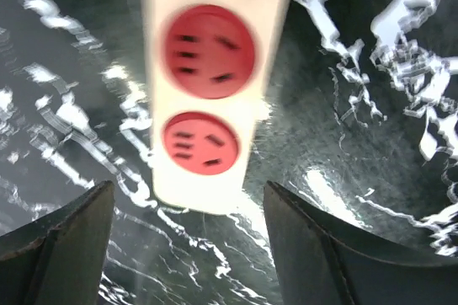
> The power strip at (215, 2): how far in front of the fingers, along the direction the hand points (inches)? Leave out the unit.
1.0
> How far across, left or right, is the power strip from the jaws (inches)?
0.4 to the right
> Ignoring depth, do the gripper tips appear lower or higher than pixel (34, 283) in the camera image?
higher
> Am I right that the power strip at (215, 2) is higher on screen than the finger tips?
yes
